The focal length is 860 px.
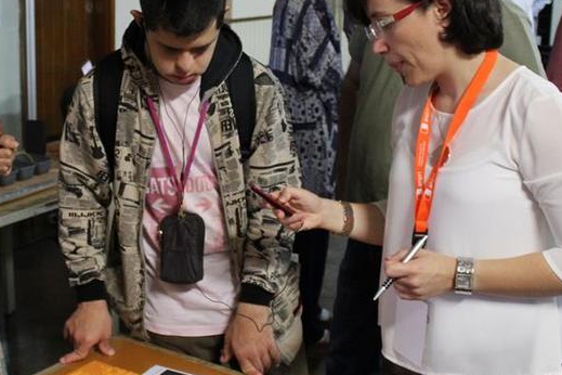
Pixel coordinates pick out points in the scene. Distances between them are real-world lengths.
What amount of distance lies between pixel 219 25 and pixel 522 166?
566 millimetres

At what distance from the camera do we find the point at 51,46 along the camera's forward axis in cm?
476

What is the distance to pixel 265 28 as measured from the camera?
22.0 feet

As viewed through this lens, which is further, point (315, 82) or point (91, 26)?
point (91, 26)

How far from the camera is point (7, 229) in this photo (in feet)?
11.2

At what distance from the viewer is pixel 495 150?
52.4 inches

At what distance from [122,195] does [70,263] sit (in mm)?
169

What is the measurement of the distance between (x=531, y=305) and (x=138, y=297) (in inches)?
27.9

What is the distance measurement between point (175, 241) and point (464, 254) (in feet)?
1.70

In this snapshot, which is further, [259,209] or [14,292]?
[14,292]

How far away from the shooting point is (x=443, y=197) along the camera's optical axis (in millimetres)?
1379

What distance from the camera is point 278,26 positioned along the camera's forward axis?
10.7ft

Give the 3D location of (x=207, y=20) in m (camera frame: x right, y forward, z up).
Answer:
(-0.12, 1.43, 0.28)

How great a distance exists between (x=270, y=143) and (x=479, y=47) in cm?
44

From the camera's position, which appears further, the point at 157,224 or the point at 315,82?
the point at 315,82

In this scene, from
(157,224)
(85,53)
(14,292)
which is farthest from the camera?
(85,53)

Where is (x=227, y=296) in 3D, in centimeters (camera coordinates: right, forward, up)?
(-10, 168, -21)

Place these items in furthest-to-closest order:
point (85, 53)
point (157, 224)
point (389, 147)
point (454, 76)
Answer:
point (85, 53)
point (389, 147)
point (157, 224)
point (454, 76)

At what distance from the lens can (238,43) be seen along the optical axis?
159 cm

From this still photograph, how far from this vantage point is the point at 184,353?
1.67 meters

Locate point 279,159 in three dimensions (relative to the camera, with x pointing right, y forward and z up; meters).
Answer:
(0.00, 1.63, 0.05)

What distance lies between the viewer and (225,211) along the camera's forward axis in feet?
5.31

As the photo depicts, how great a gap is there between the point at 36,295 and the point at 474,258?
3.04 metres
